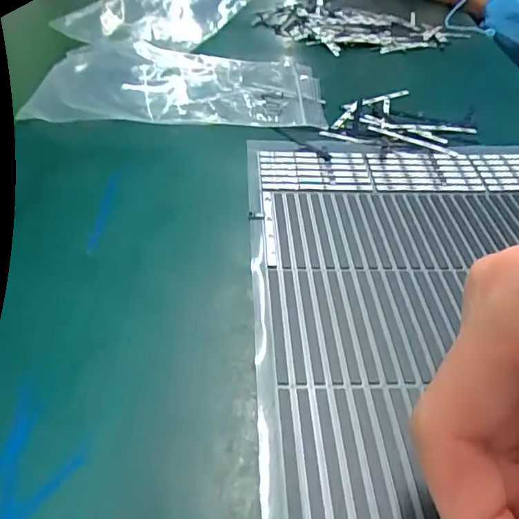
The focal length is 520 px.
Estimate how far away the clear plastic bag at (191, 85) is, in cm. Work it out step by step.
Edges: (15, 118), (328, 124)
True size ≈ 21.9 cm
Size in pixels = √((328 − 15)² + (124 − 118)²) = 313 px
Depth = focal length × true size ÷ size in pixels = 520 × 21.9 ÷ 313 = 36.4 cm
